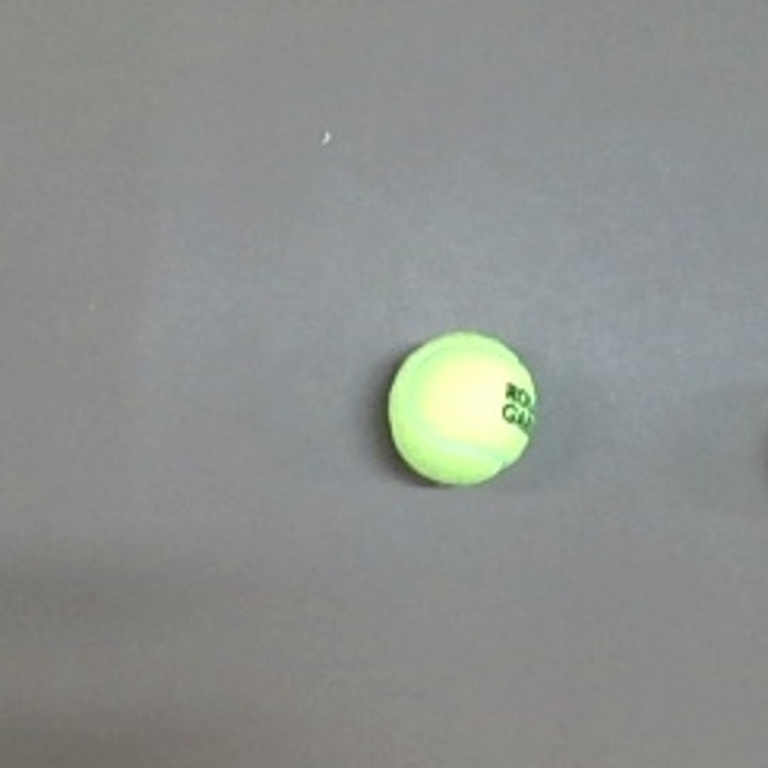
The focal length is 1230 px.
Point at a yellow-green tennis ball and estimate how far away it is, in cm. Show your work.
Pixel: (463, 396)
Opposite edges: (463, 333), (463, 485)
Apparent size = 485 − 333 = 152 px
Physical size ≈ 6.8 cm
Depth = focal length × physical size / apparent size = 1230 × 6.8 / 152 = 55.0 cm
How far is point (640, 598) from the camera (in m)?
0.611
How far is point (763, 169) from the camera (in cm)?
59.1
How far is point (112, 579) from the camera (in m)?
0.596
